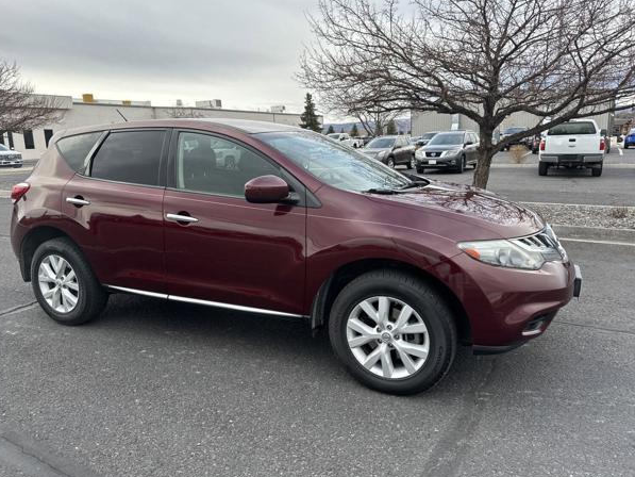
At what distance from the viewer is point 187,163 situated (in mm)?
3813

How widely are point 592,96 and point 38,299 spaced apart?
7.60 meters

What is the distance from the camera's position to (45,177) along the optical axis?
444cm

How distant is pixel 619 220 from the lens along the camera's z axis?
775 centimetres

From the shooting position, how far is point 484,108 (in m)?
8.35

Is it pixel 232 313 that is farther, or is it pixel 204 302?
pixel 232 313

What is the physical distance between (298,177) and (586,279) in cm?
368

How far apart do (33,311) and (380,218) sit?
3.60 metres

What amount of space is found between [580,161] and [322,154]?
47.1 ft

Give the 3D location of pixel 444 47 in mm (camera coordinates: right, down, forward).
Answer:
(1886, -2847, 7559)

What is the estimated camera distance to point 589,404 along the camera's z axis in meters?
3.06

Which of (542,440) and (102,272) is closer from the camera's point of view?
(542,440)

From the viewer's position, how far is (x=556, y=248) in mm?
3295

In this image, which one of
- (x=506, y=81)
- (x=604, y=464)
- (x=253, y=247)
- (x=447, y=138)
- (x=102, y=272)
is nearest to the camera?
(x=604, y=464)

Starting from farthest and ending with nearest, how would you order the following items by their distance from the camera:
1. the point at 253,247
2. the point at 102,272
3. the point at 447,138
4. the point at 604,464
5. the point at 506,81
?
the point at 447,138 > the point at 506,81 > the point at 102,272 > the point at 253,247 > the point at 604,464

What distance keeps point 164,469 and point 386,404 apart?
4.32 ft

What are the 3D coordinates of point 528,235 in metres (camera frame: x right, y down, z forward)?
(1.28, -0.02, 3.10)

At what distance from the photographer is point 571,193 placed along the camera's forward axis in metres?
12.2

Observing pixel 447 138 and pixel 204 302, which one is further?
pixel 447 138

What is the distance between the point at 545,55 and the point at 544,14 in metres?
0.55

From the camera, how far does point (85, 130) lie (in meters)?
4.51

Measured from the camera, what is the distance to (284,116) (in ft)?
229

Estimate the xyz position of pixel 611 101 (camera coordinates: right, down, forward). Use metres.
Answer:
(4.33, -2.02, 7.50)
